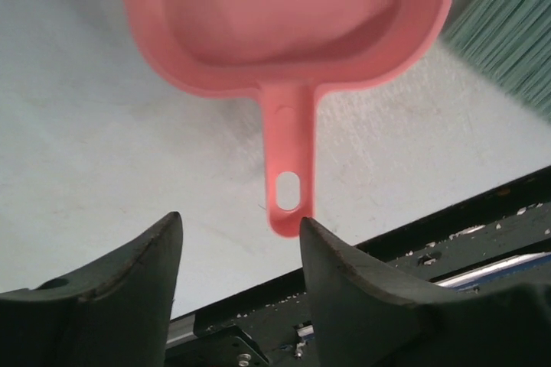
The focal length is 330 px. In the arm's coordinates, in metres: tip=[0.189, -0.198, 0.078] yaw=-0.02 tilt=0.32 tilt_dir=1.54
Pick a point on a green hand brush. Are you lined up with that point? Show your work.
Green hand brush: at (505, 34)
Going straight down, the gripper lands at: (239, 153)
Error right in the picture ≈ 0.140 m
Error up in the picture ≈ 0.070 m
Picture right, in the arm's axes = (cos(yaw), sin(yaw)) = (cos(-0.02), sin(-0.02)) = (1.000, -0.020)
Picture up, in the arm's axes = (-sin(yaw), cos(yaw)) = (0.020, 1.000)
Move = error right × picture right + error up × picture up = 0.140 × (1.000, -0.020) + 0.070 × (0.020, 1.000) = (0.141, 0.067) m
Target = tip + move = (0.189, -0.198) + (0.141, 0.067) = (0.330, -0.131) m
Distance to move = √(0.141² + 0.067²) = 0.156 m
Lined up (within 0.02 m)? 0.156 ≥ 0.02, so no
